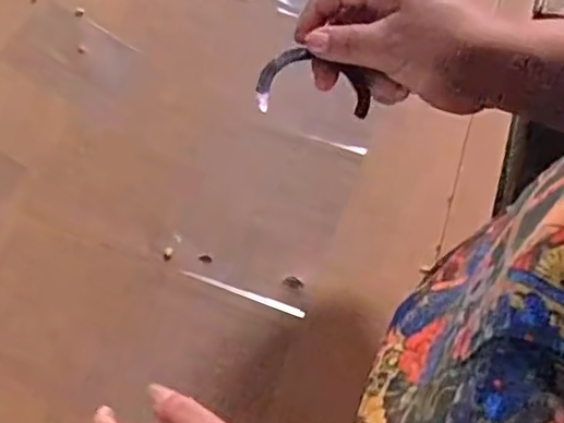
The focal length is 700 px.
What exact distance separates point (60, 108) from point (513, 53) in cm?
33.7

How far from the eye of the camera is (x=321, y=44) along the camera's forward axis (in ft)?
1.262

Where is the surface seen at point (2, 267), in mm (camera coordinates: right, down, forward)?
(-199, 40, 495)

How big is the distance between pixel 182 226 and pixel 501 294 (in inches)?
12.31

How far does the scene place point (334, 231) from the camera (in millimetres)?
497

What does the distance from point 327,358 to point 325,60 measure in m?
0.193

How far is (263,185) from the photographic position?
506mm

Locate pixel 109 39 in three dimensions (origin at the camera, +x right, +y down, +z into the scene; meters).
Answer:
(-0.136, -0.136, 0.550)

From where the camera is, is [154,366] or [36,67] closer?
[154,366]

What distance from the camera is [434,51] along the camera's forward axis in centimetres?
36.5

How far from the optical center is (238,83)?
0.526 meters

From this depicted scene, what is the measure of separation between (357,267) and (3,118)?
29.4 cm

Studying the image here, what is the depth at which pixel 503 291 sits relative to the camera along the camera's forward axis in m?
0.218

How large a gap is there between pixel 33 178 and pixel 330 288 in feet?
0.766

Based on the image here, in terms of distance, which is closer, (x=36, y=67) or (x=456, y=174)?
(x=456, y=174)

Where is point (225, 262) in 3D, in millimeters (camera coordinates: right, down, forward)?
(-40, 35, 488)

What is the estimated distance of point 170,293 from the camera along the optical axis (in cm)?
48.2

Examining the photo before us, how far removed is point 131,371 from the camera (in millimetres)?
463

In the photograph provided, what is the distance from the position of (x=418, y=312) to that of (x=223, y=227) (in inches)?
7.91

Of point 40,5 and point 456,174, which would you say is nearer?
point 456,174

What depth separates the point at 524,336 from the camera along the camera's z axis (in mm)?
198
